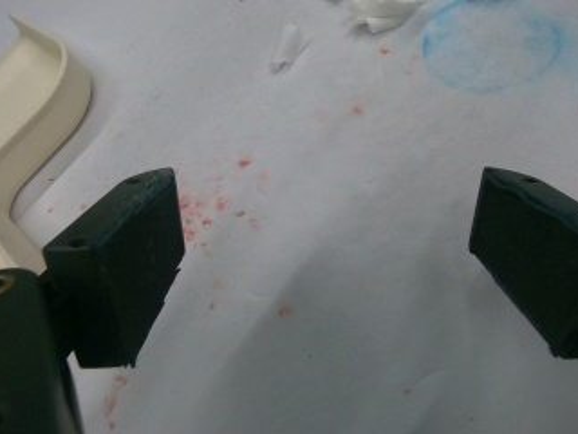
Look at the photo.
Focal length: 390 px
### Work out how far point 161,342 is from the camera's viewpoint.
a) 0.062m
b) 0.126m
b

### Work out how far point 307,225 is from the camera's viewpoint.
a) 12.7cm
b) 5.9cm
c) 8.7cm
a

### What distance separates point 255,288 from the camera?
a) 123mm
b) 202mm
a

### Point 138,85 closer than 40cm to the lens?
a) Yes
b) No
a

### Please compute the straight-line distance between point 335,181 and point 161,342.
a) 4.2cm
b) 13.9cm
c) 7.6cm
c

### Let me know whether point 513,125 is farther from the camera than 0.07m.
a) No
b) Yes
b

